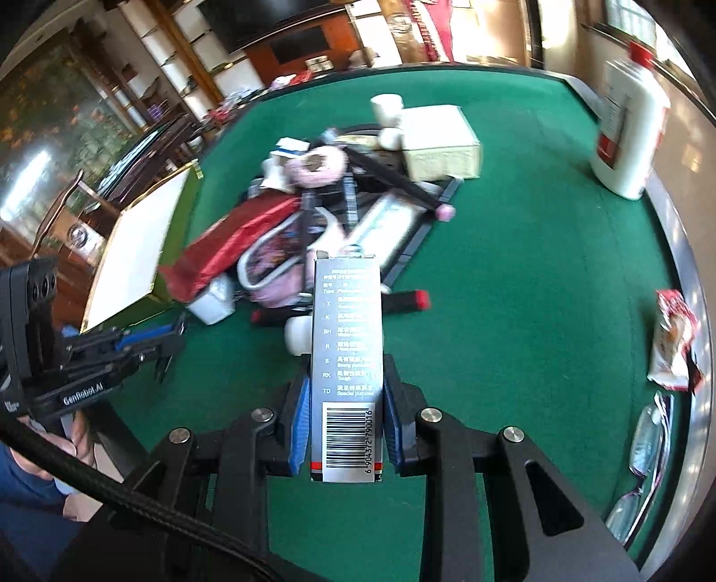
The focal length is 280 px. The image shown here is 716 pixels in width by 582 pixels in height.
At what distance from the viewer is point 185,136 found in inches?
55.69

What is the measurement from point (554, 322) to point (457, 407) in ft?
0.319

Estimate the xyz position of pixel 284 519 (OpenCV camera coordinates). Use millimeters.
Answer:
(-46, 175, 157)

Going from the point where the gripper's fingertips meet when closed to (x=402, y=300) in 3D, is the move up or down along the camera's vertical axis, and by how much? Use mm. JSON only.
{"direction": "up", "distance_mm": 31}

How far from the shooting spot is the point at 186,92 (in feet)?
6.425

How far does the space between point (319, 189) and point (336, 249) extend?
84 millimetres

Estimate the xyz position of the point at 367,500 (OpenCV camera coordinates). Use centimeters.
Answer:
(1.6, 14.2, 15.1)

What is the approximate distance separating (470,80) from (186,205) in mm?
555

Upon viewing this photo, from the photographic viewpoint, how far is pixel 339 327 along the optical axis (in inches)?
4.11

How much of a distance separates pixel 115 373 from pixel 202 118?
3033 mm

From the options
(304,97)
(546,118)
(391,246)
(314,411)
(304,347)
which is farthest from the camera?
(304,97)

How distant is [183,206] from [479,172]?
418mm

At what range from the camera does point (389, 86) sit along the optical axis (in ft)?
1.379

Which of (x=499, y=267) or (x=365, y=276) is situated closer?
(x=365, y=276)

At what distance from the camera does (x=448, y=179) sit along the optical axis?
0.248 metres

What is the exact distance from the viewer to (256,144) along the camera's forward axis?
1.499 ft

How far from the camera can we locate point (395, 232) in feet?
0.759

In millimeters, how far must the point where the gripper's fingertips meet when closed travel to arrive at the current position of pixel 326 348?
33

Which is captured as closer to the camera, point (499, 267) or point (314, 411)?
point (314, 411)

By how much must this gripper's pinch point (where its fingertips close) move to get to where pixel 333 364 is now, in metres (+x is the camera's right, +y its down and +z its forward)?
(-0.005, -0.010, -0.030)

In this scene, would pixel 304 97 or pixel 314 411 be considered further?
pixel 304 97

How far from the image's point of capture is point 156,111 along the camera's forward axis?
81.24 inches

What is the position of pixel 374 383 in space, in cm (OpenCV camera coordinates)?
(1.1, 3.2, 9.6)

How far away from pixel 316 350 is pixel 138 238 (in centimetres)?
49.4

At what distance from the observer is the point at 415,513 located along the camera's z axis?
0.445ft

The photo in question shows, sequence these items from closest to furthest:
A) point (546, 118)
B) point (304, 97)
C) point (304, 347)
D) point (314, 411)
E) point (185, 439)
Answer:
point (185, 439) < point (314, 411) < point (304, 347) < point (546, 118) < point (304, 97)

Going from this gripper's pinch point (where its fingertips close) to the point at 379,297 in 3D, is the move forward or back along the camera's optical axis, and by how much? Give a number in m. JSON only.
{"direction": "back", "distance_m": 0.022}
